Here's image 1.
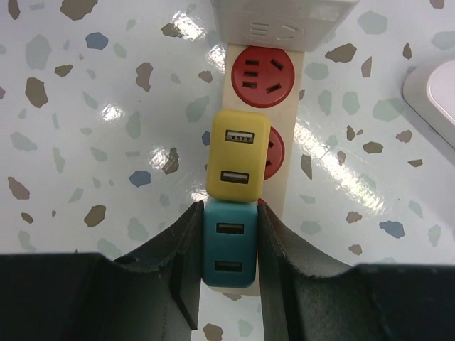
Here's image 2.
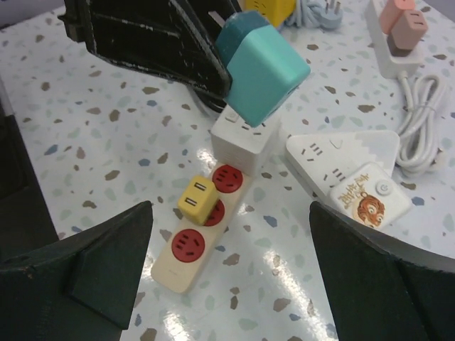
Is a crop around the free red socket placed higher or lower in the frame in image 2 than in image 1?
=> lower
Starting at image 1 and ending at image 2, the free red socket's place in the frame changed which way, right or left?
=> left
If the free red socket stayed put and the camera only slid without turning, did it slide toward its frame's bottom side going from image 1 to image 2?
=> no
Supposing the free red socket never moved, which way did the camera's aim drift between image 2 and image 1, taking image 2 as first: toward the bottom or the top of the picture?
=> the bottom
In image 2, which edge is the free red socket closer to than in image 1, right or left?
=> left
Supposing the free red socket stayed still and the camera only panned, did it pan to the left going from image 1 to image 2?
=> no
